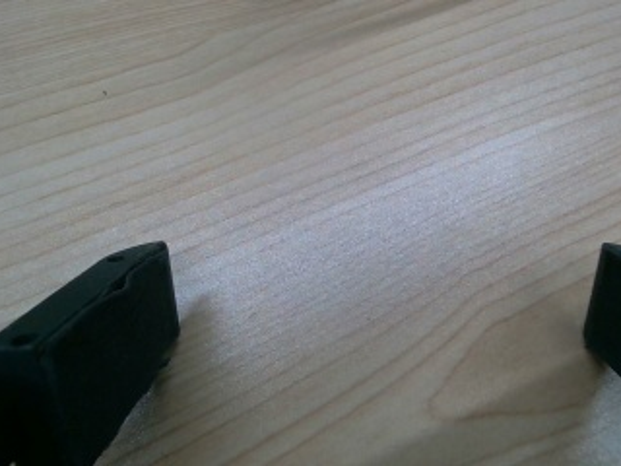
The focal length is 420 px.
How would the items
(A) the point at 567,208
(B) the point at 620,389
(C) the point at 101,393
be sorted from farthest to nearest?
(A) the point at 567,208, (B) the point at 620,389, (C) the point at 101,393

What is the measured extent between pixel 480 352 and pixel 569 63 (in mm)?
101

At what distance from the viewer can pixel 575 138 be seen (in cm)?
11.7

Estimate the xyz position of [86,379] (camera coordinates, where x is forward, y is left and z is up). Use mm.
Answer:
(63, 33, -21)

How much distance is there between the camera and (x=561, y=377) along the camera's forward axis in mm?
89

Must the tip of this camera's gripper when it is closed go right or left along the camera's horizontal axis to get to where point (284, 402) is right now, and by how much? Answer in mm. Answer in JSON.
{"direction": "left", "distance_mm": 23}

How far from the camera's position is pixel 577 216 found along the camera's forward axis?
0.349 feet

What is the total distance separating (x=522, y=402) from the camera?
0.088 metres

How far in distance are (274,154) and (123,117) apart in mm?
48

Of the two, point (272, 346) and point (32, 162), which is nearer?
point (272, 346)

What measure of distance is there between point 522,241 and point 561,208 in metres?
0.016

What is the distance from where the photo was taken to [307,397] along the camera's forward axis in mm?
92

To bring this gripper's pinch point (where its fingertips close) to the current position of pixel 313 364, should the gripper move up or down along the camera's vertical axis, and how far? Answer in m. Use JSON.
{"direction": "down", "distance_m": 0.022}

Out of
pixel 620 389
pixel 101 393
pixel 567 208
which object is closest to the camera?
pixel 101 393

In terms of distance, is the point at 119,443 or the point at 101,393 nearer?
the point at 101,393

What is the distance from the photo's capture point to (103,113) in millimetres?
130

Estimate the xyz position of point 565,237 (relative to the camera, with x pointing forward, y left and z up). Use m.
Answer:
(0.104, -0.066, -0.001)

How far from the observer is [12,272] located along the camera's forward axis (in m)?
0.109

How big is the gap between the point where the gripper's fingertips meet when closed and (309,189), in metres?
0.026

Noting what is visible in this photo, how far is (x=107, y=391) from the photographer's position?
68mm

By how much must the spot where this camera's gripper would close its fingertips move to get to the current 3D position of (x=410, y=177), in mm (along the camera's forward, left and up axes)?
(2, -10, 23)

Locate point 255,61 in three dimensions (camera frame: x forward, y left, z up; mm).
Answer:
(137, 18, 55)

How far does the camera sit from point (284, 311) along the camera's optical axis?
10.0cm

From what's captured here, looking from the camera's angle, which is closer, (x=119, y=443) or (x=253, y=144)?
(x=119, y=443)

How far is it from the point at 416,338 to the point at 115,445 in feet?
0.223

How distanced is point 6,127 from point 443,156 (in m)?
0.128
